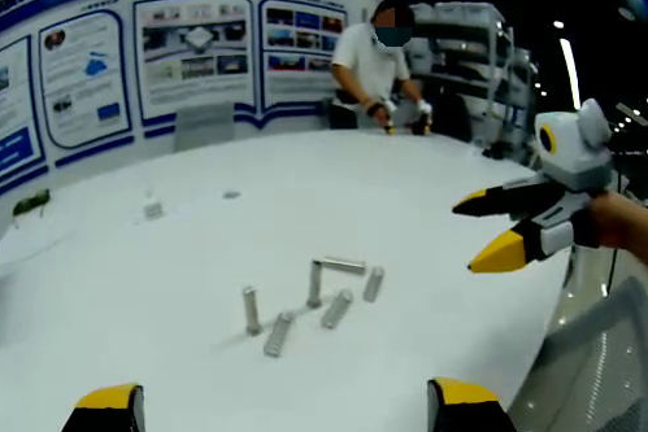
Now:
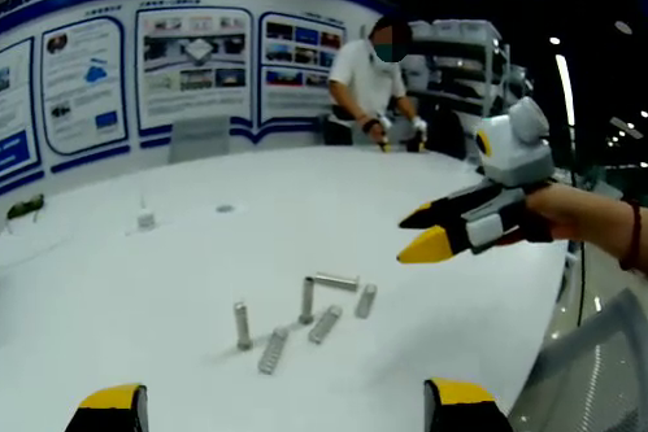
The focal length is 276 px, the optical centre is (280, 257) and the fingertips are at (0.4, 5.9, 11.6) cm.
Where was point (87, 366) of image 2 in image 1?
[92, 360]
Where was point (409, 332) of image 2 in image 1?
[418, 316]
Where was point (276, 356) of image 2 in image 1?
[282, 338]
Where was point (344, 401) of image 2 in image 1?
[352, 387]
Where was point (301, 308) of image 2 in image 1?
[309, 292]
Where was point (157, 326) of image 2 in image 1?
[164, 315]
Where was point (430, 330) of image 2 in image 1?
[438, 315]
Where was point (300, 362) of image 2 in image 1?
[309, 346]
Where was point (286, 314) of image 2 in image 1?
[292, 298]
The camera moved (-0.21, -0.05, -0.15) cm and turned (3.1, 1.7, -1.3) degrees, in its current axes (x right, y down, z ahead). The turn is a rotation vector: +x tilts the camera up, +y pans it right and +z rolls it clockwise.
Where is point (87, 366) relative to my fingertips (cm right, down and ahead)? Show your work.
Same point in image 1: (92, 360)
Lens distortion: too large to triangulate
Depth by eye ≈ 23.2 cm
Right of the camera ≈ -21.3 cm
Down from the camera ≈ 12.1 cm
From the fingertips = (right, down, depth) - fingertips = (-21.3, 12.1, 23.2) - (0.4, 5.9, 11.6) = (-21.7, 6.2, 11.6) cm
Would the fingertips close on that exact spot? no
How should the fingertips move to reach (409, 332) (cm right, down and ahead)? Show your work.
Same point in image 1: (418, 316)
Lens distortion: too large to triangulate
Depth by eye ≈ 28.6 cm
Right of the camera ≈ 14.9 cm
Down from the camera ≈ 8.8 cm
From the fingertips = (right, down, depth) - fingertips = (14.9, 8.8, 28.6) - (0.4, 5.9, 11.6) = (14.5, 2.9, 17.0) cm
Would the fingertips close on that exact spot? no
